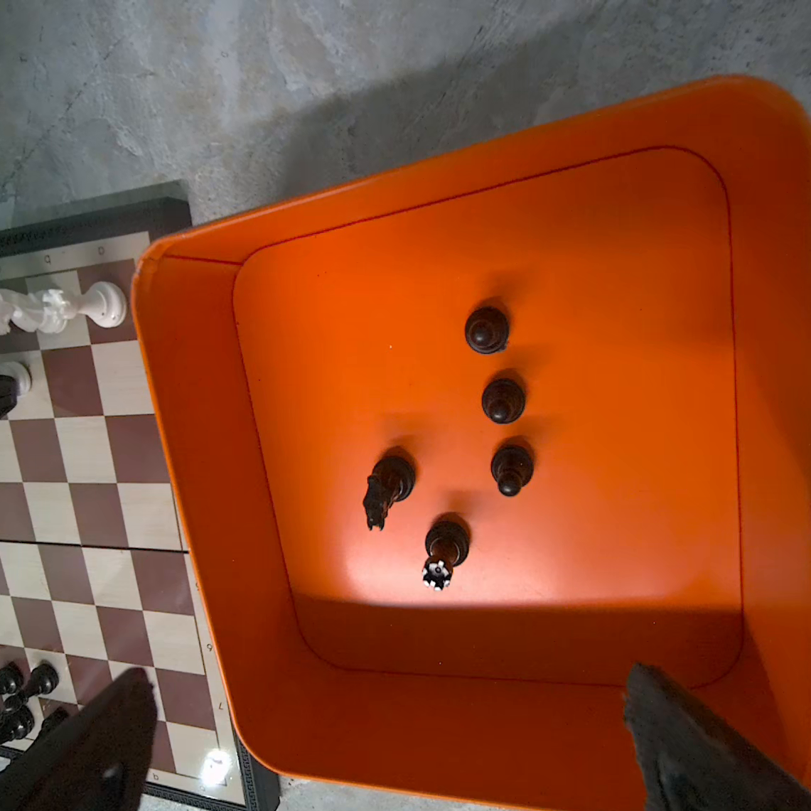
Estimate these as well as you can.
Which side of the fingers is the orange tray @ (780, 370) on, and how far over? Right: 0.102 meters.
What's the remaining forward stroke to the orange tray? 0.053 meters.
